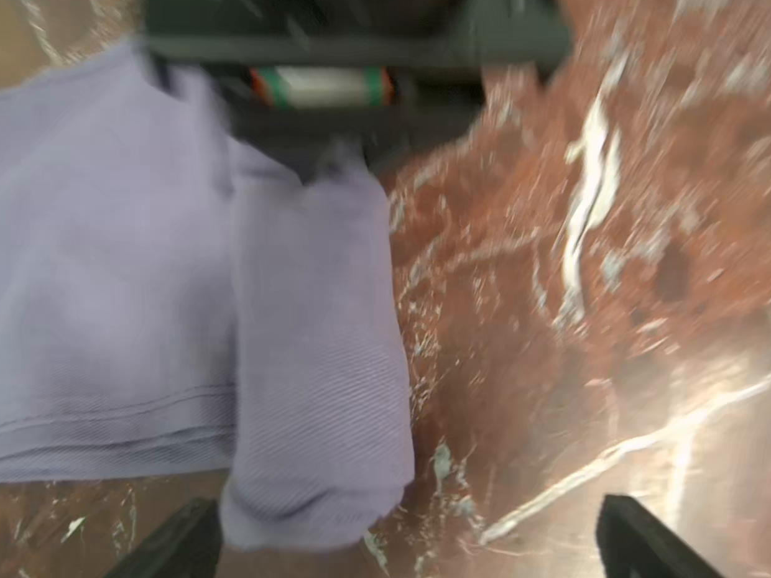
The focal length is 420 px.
what's the side-to-side gap from the fingers to the purple cloth @ (321, 346)

0.031 m left.

In the approach direction, what's the distance between the fingertips and the purple cloth @ (321, 346)?

0.061 m.

